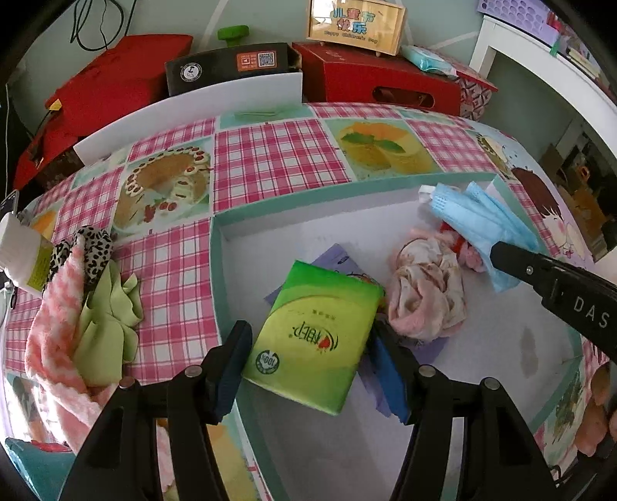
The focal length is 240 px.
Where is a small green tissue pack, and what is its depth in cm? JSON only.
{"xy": [311, 340], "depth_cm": 9.5}
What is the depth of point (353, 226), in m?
0.17
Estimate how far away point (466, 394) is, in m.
0.06
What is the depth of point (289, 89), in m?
0.27
